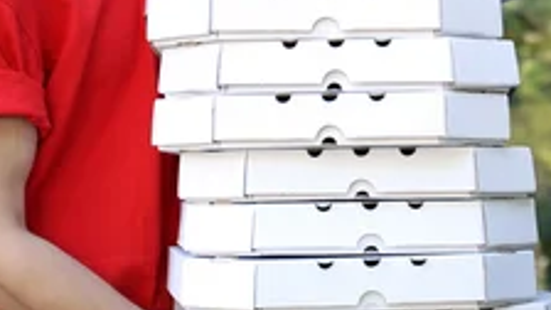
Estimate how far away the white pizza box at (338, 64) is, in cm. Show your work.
Endpoints: (159, 66), (518, 62)
Physical span ≈ 39.3 cm
Span in pixels = √((518 − 159)² + (66 − 62)²) = 359 px
Focal length ≈ 1470 px
Distance = focal length × physical span ÷ span in pixels = 1470 × 39.3 ÷ 359 = 160.9 cm
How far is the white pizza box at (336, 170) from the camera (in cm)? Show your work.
Endpoints: (179, 177), (533, 170)
Physical span ≈ 38.6 cm
Span in pixels = √((533 − 179)² + (177 − 170)²) = 354 px
Distance = focal length × physical span ÷ span in pixels = 1470 × 38.6 ÷ 354 = 160.3 cm
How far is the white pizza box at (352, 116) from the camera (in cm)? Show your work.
Endpoints: (152, 125), (508, 116)
Physical span ≈ 38.6 cm
Span in pixels = √((508 − 152)² + (125 − 116)²) = 356 px
Distance = focal length × physical span ÷ span in pixels = 1470 × 38.6 ÷ 356 = 159.4 cm
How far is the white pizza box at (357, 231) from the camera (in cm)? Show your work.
Endpoints: (179, 231), (535, 224)
Physical span ≈ 38.3 cm
Span in pixels = √((535 − 179)² + (231 − 224)²) = 356 px
Distance = focal length × physical span ÷ span in pixels = 1470 × 38.3 ÷ 356 = 158.1 cm
